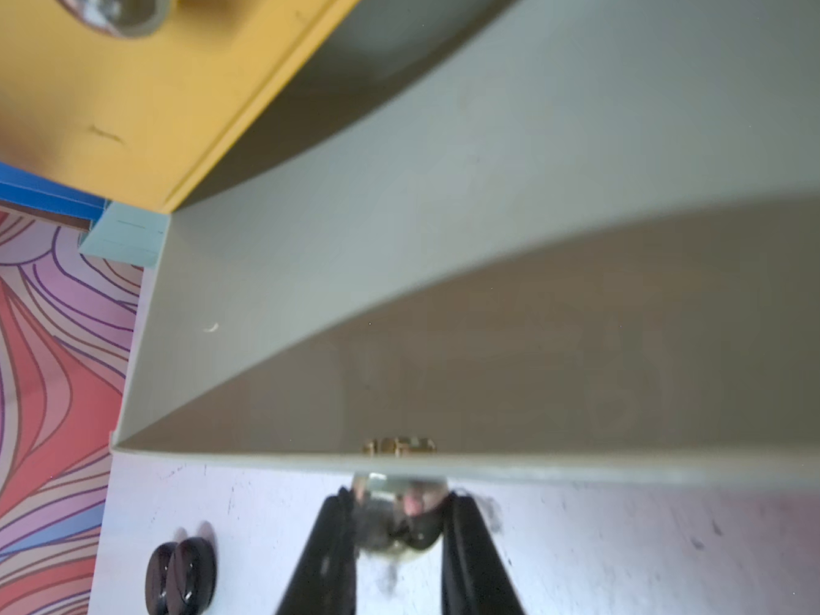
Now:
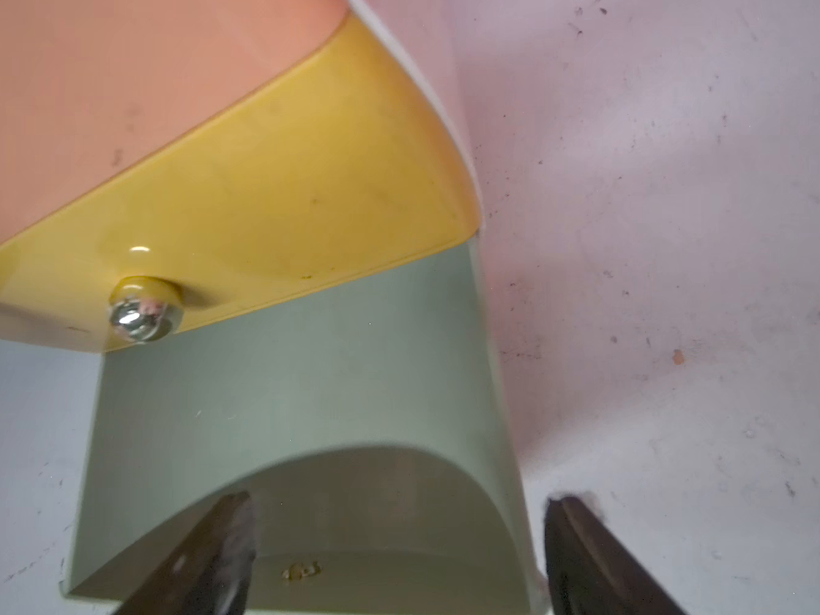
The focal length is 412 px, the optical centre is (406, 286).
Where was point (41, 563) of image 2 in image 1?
[193, 463]
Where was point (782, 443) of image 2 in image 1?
out of view
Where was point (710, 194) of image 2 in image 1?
out of view
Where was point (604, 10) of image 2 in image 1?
out of view
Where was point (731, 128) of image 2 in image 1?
out of view
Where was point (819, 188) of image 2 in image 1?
out of view
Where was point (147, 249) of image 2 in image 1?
out of view
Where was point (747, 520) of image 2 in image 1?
out of view
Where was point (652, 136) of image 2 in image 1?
out of view
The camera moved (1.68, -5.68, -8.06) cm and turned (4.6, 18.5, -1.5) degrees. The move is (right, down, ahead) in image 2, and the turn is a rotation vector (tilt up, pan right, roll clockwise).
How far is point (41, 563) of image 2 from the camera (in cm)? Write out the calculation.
In image 1: (193, 463)
Lens distortion: small, but non-square pixels can throw off triangulation
Depth: about 35.2 cm
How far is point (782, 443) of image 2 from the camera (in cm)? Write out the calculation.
In image 1: out of view, so can't triangulate
Depth: about 16.4 cm
